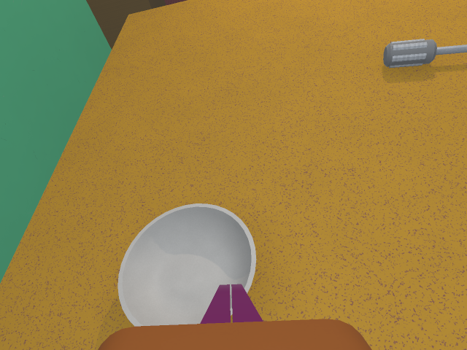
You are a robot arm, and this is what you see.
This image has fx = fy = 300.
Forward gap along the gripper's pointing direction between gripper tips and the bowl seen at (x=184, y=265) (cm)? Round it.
5 centimetres

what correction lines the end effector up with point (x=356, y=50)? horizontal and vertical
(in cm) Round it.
Right: 16 centimetres and up: 19 centimetres

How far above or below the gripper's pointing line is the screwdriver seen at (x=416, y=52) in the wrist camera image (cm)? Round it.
Up: 17 centimetres

